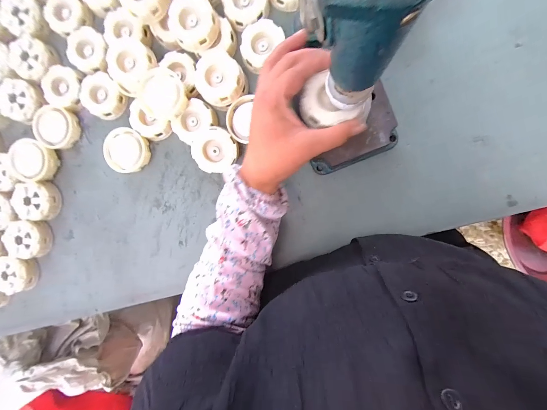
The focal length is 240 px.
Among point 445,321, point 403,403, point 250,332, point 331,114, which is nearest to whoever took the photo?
point 403,403

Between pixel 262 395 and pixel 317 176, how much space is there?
10.09 inches

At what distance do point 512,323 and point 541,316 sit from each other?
1.09 inches

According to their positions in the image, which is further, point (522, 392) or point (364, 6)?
point (522, 392)

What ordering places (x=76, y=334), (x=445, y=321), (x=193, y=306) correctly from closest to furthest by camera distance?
(x=445, y=321), (x=193, y=306), (x=76, y=334)

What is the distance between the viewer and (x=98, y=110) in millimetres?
363

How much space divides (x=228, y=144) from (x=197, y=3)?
183 mm

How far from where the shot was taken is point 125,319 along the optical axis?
599mm

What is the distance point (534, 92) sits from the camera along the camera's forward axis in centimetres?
30.1

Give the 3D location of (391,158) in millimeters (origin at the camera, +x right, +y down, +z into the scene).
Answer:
(160, -64, 329)

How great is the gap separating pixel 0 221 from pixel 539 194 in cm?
76.9

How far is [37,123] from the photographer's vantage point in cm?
37.9

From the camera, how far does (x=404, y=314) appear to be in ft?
0.611

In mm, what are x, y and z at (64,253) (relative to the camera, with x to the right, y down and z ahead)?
(-336, 78, 391)

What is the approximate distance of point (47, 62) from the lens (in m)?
0.375

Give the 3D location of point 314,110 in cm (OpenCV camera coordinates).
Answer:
(4.3, -9.7, 25.0)

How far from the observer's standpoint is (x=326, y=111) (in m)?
0.249

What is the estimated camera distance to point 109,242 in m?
0.378

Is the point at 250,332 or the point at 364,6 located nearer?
the point at 364,6

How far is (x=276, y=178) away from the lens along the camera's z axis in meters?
0.253

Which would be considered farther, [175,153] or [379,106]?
[175,153]

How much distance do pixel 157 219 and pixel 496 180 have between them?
1.553 feet

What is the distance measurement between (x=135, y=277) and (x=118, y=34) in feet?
1.190
